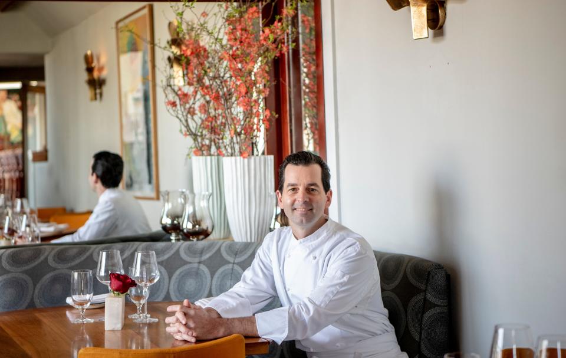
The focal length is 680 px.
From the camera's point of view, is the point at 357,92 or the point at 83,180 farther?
the point at 83,180

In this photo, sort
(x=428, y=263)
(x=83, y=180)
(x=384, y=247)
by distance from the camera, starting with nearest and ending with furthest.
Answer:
1. (x=428, y=263)
2. (x=384, y=247)
3. (x=83, y=180)

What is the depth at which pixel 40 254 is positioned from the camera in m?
3.23

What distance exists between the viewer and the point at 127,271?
326cm

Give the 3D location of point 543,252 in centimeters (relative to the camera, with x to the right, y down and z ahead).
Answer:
(80, 23, 209)

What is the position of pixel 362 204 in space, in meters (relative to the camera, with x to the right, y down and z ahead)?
(0.37, 0.12, 3.16)

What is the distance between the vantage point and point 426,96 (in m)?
2.63

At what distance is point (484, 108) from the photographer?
230cm

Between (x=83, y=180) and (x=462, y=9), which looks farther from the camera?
(x=83, y=180)

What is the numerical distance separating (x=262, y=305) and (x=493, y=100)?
1.15 meters

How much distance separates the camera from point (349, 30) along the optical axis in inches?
126

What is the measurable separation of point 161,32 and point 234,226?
3.16m

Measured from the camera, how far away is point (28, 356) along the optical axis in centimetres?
198

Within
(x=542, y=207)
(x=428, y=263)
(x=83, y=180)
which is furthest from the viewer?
(x=83, y=180)

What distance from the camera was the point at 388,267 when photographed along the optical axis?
272 centimetres

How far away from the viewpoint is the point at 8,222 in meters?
4.12

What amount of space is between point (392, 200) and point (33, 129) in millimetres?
9636

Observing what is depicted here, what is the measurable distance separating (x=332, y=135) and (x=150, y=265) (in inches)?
53.3

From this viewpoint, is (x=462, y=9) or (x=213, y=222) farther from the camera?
(x=213, y=222)

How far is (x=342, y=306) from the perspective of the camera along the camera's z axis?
2246mm

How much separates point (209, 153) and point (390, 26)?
1.49 m

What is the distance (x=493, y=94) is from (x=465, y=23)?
0.30 meters

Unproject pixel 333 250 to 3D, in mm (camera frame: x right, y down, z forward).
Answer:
(180, 257, 2418)
